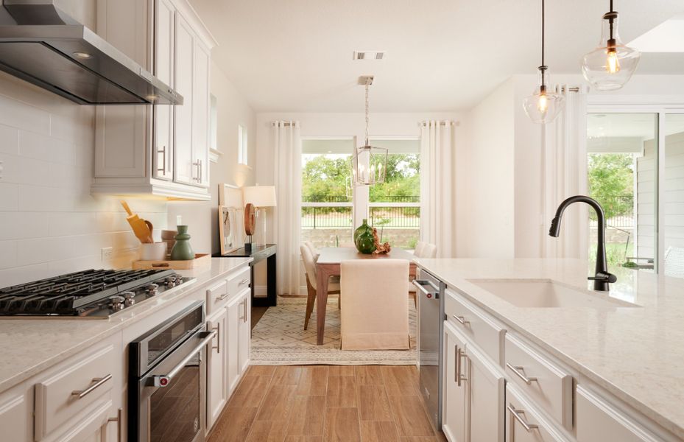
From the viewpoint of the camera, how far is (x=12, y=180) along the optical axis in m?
1.50

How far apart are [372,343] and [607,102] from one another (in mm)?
3702

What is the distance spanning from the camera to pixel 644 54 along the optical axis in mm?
3758

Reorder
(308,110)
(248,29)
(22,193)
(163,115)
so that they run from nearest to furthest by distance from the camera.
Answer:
(22,193) → (163,115) → (248,29) → (308,110)

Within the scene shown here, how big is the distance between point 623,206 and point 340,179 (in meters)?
3.53

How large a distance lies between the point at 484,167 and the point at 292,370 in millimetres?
3515

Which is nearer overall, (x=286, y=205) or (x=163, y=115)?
(x=163, y=115)

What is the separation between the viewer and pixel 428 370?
2.20 metres

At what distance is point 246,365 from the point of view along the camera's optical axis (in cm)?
274

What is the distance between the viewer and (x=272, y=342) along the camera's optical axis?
3512 millimetres

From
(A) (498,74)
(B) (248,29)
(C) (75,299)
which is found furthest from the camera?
(A) (498,74)

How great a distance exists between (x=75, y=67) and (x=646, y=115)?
5.28 m

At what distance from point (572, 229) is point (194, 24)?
404 centimetres

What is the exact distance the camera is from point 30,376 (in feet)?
2.62

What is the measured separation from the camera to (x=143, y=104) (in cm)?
196

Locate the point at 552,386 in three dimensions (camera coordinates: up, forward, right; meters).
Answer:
(-0.38, 0.89, 0.49)

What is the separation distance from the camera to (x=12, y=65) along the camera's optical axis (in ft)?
4.64

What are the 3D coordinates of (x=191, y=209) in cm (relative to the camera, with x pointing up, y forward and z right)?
(10, 325, -126)

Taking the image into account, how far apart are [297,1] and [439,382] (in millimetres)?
2600

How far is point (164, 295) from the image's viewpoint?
1503 millimetres

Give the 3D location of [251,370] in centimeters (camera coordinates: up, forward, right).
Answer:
(-114, 295, -69)

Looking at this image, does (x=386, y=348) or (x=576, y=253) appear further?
(x=576, y=253)

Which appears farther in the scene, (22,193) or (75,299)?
(22,193)
